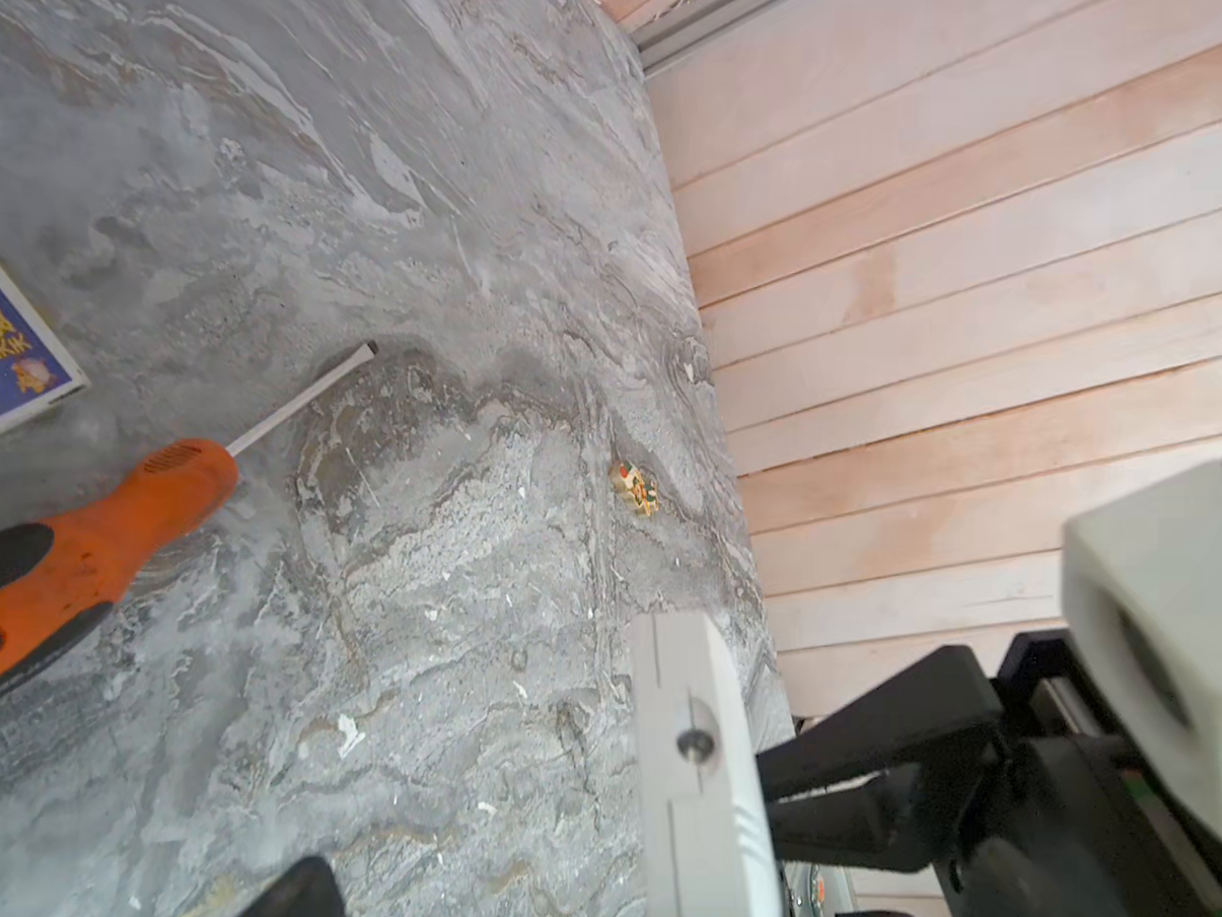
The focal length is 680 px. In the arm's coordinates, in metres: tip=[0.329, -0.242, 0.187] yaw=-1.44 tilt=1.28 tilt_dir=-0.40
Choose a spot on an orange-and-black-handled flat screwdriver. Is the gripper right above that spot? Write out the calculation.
Orange-and-black-handled flat screwdriver: pixel (46, 584)
Going straight down, the gripper lands at: (644, 892)
Error right in the picture ≈ -0.033 m
Error up in the picture ≈ 0.060 m
Picture right, in the arm's axes = (cos(yaw), sin(yaw)) = (cos(-1.44), sin(-1.44)) = (0.130, -0.991)
Picture up, in the arm's axes = (-sin(yaw), cos(yaw)) = (0.991, 0.130)
Move = error right × picture right + error up × picture up = -0.033 × (0.130, -0.991) + 0.060 × (0.991, 0.130) = (0.055, 0.041) m
Goal = tip + move = (0.329, -0.242) + (0.055, 0.041) = (0.384, -0.201) m
Length of the move = √(0.055² + 0.041²) = 0.069 m
Lined up (within 0.02 m)? 0.069 ≥ 0.02, so no
